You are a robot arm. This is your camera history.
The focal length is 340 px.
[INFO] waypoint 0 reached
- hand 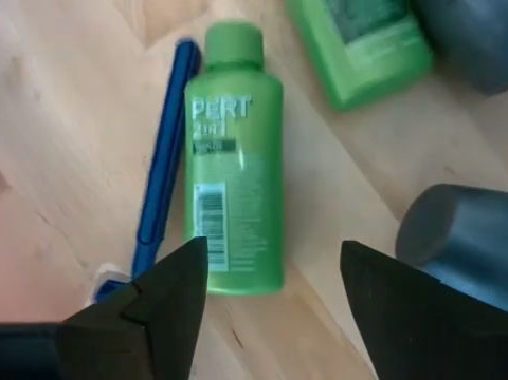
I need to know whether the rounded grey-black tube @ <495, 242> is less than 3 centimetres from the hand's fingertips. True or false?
false

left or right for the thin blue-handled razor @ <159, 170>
left

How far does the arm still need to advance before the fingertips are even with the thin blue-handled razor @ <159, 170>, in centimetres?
3.9

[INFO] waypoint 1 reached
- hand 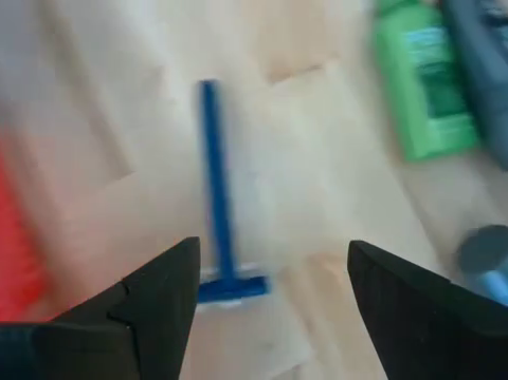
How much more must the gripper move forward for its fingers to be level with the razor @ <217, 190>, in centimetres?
6.8

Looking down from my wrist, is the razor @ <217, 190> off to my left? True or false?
true

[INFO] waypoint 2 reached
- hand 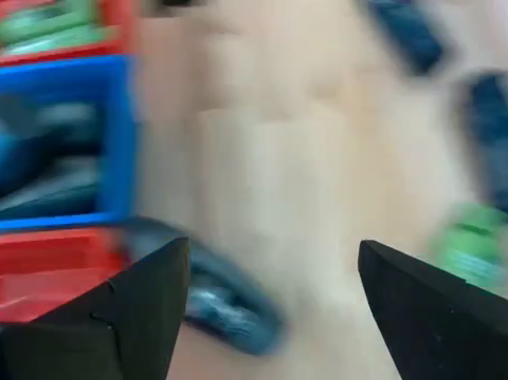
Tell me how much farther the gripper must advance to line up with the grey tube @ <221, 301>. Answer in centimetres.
6.8

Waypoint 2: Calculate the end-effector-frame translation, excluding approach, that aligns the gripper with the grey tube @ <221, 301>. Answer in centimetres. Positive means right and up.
(-2.3, -7.1)

